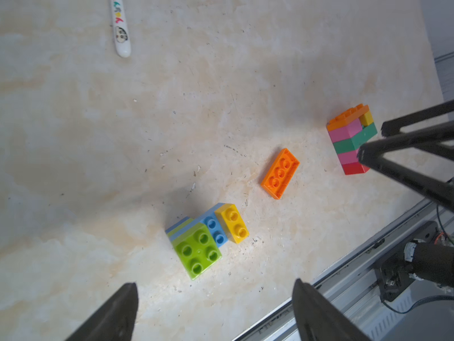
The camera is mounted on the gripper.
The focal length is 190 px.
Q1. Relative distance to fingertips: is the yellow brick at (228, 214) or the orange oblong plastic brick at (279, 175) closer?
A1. The yellow brick.

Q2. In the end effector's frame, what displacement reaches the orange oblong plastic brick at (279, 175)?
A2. Right: 9.7 cm, down: 2.9 cm, forward: 18.3 cm.

